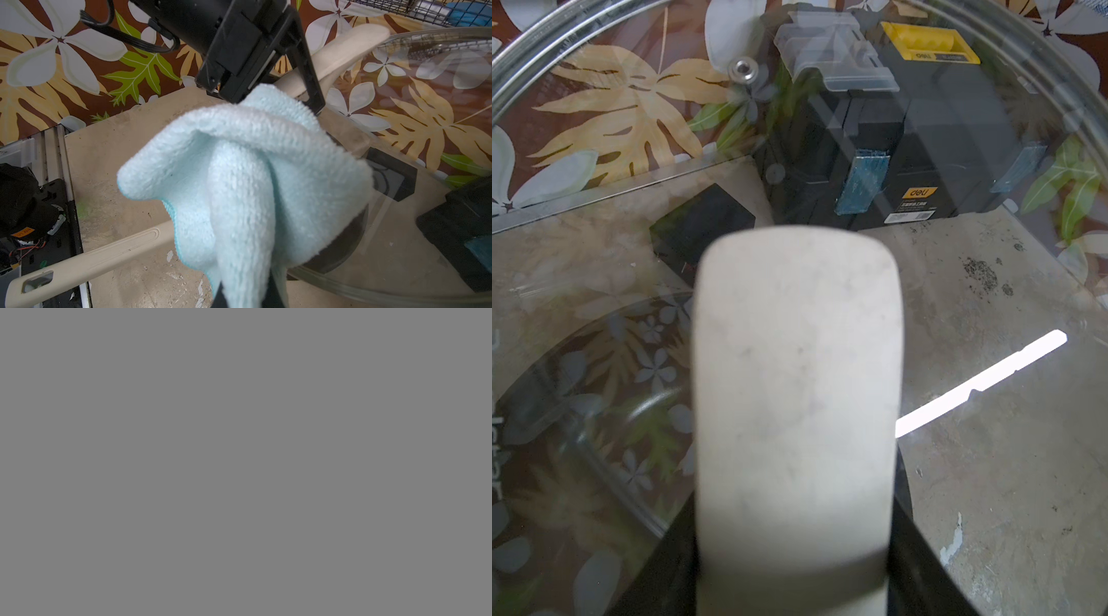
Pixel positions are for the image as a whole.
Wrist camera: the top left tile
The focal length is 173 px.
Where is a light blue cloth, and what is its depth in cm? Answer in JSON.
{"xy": [240, 173], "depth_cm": 6.4}
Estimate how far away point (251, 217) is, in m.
0.062
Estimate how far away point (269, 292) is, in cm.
6.1
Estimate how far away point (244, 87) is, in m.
0.119
